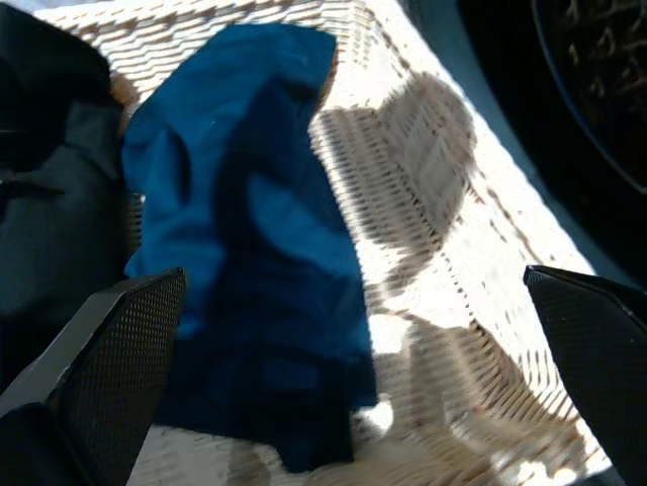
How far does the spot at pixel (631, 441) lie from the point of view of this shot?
approximately 2.9 inches

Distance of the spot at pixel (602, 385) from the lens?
approximately 3.1 inches

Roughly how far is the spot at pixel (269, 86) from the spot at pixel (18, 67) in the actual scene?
approximately 5.4 inches

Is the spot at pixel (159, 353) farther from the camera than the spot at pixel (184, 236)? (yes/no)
no

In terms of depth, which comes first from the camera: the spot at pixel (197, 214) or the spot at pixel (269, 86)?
the spot at pixel (197, 214)

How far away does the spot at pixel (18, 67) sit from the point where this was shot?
approximately 8.4 inches

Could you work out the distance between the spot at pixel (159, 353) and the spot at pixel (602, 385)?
approximately 3.7 inches

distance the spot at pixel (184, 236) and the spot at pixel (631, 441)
approximately 7.3 inches

